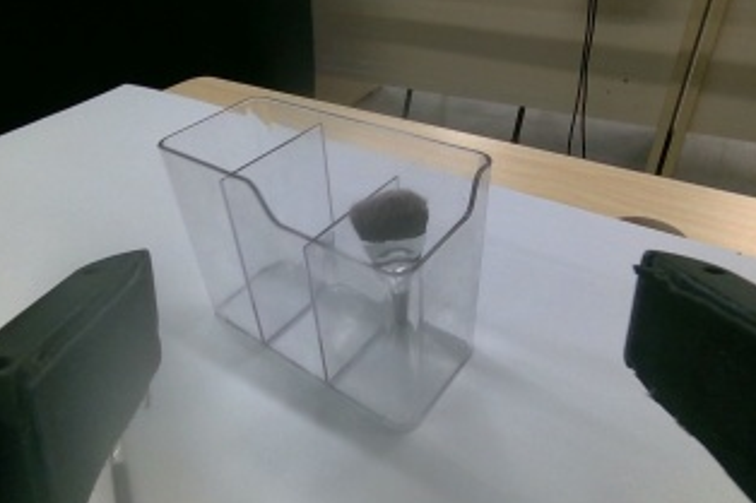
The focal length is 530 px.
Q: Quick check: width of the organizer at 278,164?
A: 132 millimetres
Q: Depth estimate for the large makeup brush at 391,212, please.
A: 218 millimetres
